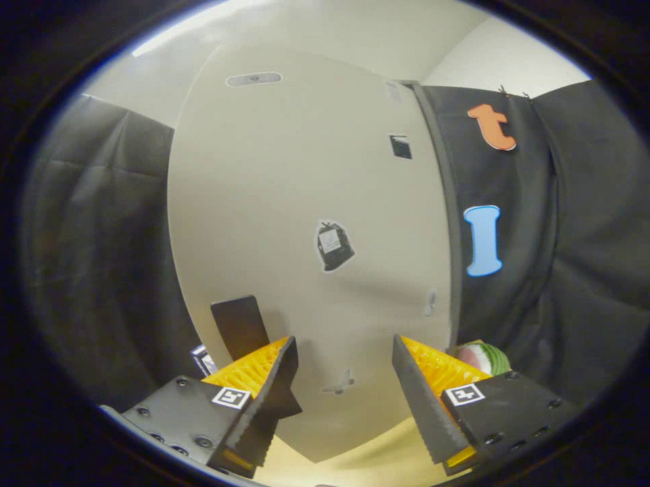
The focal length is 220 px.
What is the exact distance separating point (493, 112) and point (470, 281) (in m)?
0.767

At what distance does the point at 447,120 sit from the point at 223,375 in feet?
3.023

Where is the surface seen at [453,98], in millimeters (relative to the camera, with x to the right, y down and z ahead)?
(466, -658, 560)

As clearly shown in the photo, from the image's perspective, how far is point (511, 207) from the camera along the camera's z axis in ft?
1.821

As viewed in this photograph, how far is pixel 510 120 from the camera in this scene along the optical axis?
0.479 metres

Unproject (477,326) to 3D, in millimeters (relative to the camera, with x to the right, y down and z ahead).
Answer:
(584, 370, 657)

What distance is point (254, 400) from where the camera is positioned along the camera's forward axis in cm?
6.6

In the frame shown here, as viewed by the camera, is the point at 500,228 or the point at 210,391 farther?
the point at 500,228

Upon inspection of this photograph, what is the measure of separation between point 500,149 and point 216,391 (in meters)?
0.932

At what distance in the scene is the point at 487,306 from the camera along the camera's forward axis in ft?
2.079

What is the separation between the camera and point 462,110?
559mm

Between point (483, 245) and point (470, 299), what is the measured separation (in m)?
0.235

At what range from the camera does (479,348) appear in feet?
1.621

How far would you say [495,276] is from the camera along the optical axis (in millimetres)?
610

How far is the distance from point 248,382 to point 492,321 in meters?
0.915

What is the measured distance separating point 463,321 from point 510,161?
2.364 feet

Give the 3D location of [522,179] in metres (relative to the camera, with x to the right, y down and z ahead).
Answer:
(0.683, -0.276, 0.517)

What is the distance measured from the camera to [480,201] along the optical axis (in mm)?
602

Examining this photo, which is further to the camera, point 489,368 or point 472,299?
point 472,299

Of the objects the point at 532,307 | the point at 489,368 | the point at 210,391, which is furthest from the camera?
the point at 532,307

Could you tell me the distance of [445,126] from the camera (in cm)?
60.4

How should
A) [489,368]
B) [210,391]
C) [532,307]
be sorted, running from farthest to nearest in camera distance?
[532,307] → [489,368] → [210,391]

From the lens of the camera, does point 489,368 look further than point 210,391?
Yes
